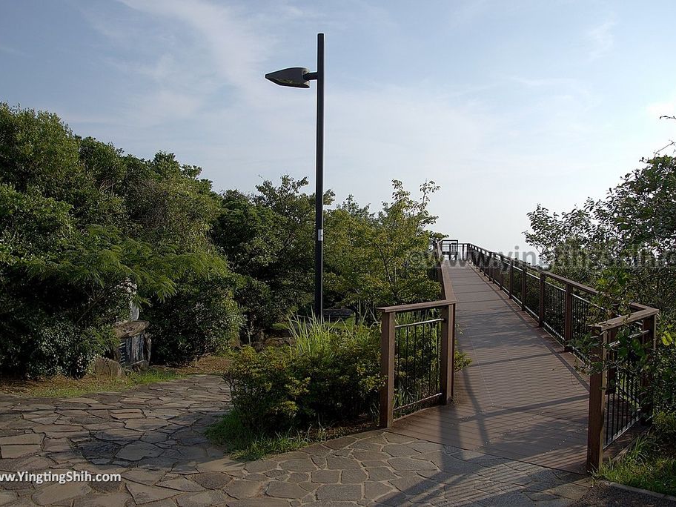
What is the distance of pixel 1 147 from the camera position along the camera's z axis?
10.2 metres

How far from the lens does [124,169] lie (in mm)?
14443

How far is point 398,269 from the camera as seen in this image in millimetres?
12249

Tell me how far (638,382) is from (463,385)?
8.12 feet

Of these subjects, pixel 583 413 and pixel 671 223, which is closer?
pixel 671 223

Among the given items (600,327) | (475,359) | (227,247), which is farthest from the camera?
(227,247)

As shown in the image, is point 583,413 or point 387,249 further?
point 387,249

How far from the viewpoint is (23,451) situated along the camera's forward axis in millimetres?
5222

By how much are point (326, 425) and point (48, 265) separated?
17.0 feet

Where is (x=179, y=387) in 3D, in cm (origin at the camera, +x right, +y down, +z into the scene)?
(-268, 227, 954)

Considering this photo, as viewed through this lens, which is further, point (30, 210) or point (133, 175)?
point (133, 175)

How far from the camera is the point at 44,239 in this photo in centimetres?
923

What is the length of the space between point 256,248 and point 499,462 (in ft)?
40.9

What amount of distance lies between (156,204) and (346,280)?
18.5 feet

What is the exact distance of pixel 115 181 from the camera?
14186 millimetres

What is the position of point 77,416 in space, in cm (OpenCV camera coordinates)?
(-307, 193, 664)

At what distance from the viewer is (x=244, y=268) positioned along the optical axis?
16.6 m

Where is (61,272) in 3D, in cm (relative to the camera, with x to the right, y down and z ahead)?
(-412, 28, 840)

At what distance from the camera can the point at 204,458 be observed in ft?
16.7

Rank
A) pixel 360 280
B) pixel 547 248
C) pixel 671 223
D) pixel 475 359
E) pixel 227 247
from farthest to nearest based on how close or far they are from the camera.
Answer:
pixel 227 247, pixel 547 248, pixel 360 280, pixel 475 359, pixel 671 223

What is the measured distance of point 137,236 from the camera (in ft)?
43.0

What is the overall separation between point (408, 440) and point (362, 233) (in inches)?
287

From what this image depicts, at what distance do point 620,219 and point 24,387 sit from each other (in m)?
8.41
